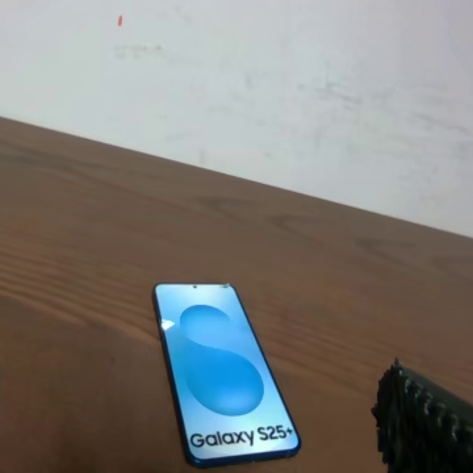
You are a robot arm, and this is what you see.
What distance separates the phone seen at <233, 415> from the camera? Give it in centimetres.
~27.3cm
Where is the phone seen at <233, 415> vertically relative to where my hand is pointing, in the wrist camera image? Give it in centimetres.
15.1cm down
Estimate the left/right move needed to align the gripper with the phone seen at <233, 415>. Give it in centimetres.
2.9cm to the right
